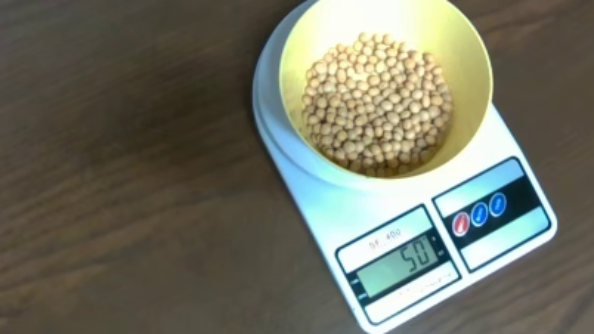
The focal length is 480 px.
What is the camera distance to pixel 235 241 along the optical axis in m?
0.328

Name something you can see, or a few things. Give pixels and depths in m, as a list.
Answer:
- scale [438, 257]: 0.305 m
- bowl [473, 64]: 0.280 m

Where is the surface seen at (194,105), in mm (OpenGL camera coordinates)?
(-73, 43, -355)

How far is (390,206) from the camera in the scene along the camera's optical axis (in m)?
0.310

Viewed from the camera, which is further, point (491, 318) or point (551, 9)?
point (551, 9)

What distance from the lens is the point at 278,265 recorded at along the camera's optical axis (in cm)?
32.3

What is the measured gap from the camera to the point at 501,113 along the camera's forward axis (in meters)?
0.351

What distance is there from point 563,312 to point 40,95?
0.399 meters

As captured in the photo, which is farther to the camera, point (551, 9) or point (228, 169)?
point (551, 9)

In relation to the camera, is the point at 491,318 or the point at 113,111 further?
the point at 113,111

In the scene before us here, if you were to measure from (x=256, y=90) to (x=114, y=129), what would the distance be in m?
0.108

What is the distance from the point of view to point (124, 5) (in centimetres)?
37.8

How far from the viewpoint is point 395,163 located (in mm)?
289

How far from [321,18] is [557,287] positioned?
0.239m

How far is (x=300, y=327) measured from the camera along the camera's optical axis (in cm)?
31.1

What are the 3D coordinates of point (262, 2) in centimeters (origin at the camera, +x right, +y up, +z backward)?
(-2.6, 12.5, -37.8)

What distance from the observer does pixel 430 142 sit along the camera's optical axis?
0.293 meters
